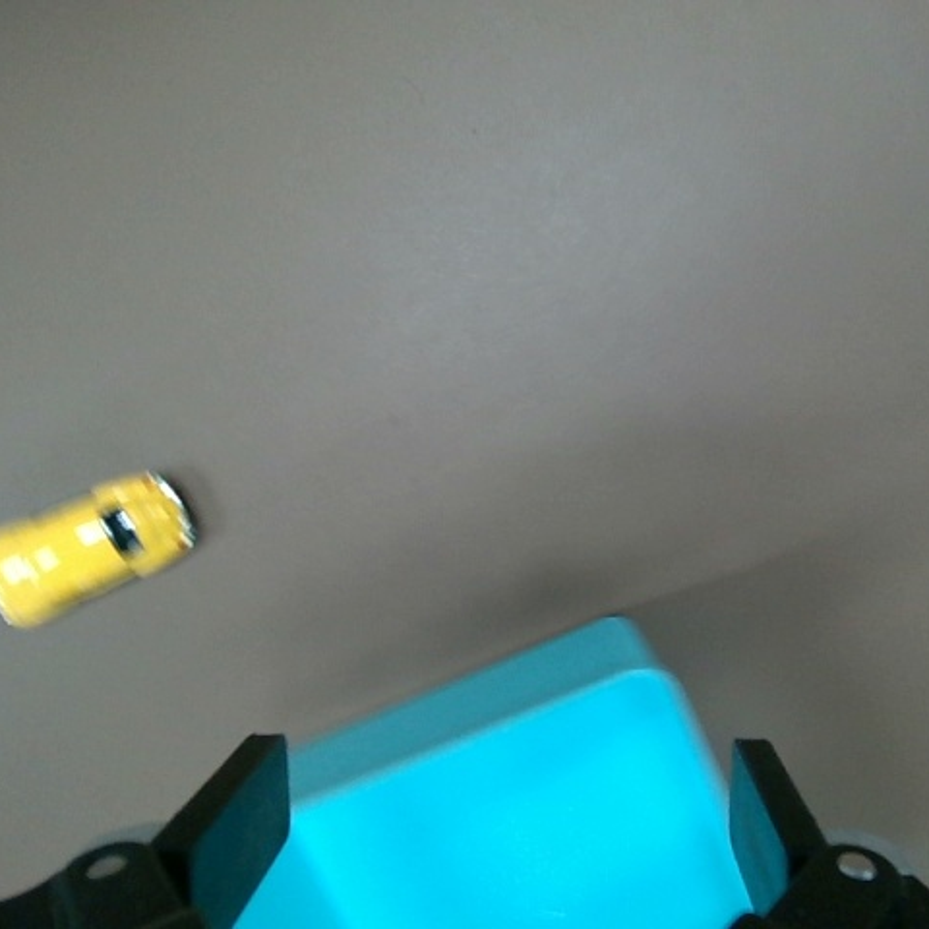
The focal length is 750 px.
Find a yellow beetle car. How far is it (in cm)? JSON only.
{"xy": [64, 556], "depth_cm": 36.6}
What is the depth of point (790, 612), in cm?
40.2
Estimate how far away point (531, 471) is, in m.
0.390
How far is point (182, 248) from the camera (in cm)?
37.1
